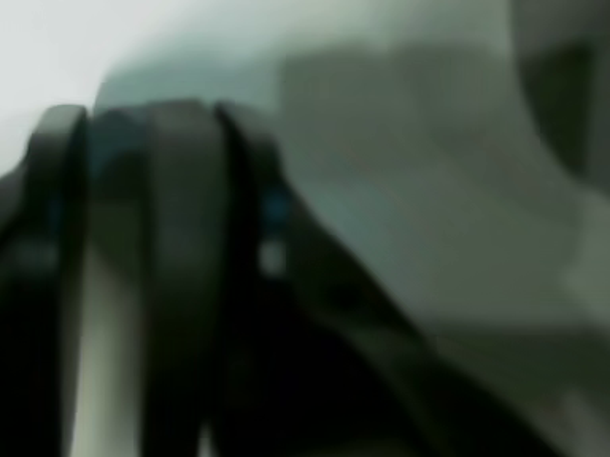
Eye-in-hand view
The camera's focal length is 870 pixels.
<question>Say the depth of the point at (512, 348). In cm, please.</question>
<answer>Somewhere near 16.1cm.</answer>
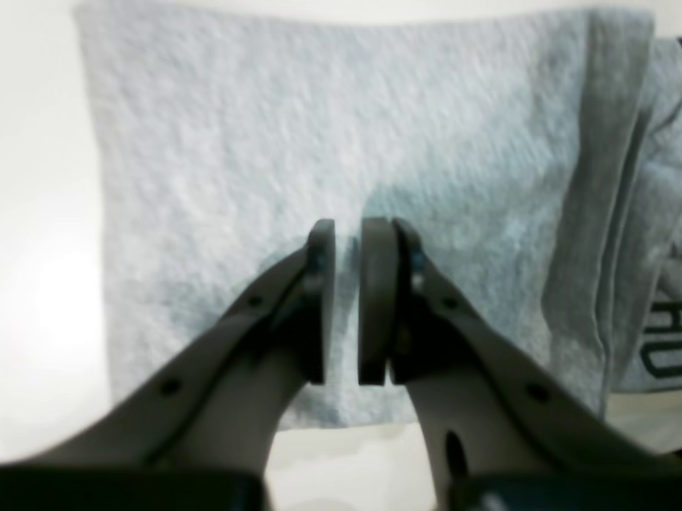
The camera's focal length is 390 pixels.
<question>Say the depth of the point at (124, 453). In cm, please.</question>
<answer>Somewhere near 5.2cm.</answer>
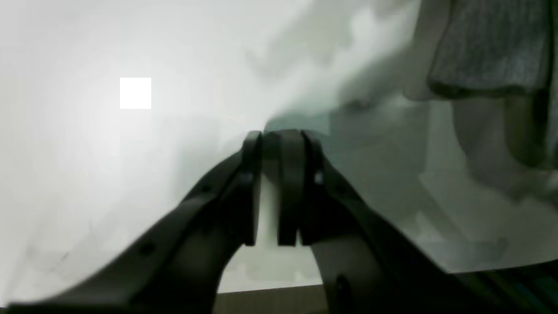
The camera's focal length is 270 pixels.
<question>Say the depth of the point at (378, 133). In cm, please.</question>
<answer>Somewhere near 13.9cm.</answer>
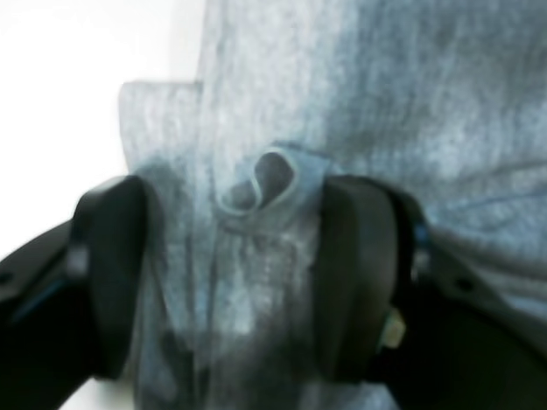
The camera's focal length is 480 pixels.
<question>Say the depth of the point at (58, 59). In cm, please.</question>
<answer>Somewhere near 10.5cm.</answer>
